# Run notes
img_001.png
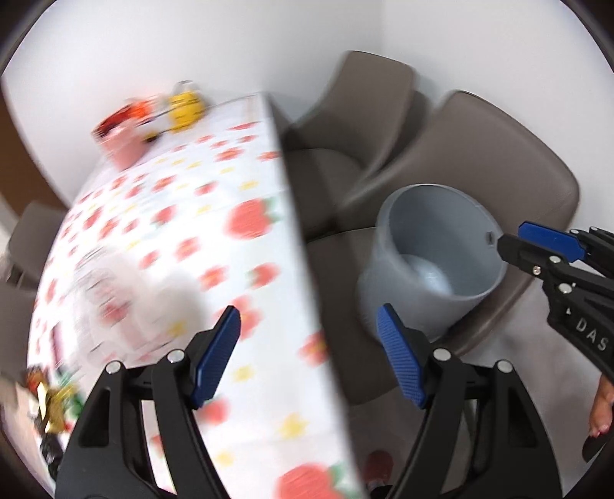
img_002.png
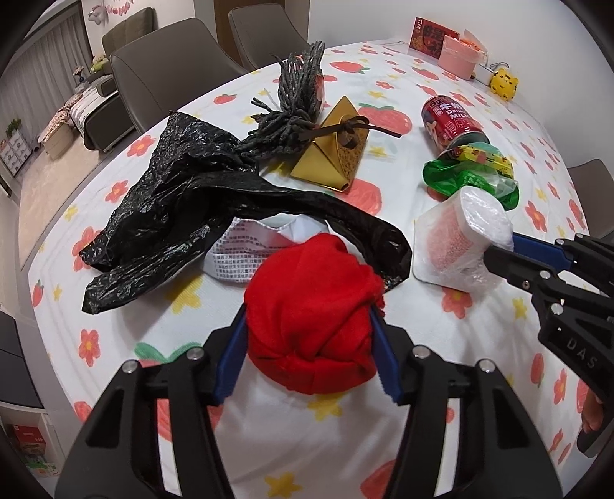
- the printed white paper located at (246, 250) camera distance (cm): 14.3
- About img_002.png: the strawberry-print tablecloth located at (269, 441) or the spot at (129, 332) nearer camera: strawberry-print tablecloth located at (269, 441)
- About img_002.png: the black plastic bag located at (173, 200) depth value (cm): 12.9
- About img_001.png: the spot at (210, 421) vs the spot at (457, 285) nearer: spot at (210, 421)
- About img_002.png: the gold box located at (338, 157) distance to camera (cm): 18.2
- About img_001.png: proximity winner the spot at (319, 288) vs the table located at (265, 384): table located at (265, 384)
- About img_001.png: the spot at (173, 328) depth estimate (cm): 26.3
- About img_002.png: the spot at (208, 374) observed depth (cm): 6.6
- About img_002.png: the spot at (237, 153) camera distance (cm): 16.8
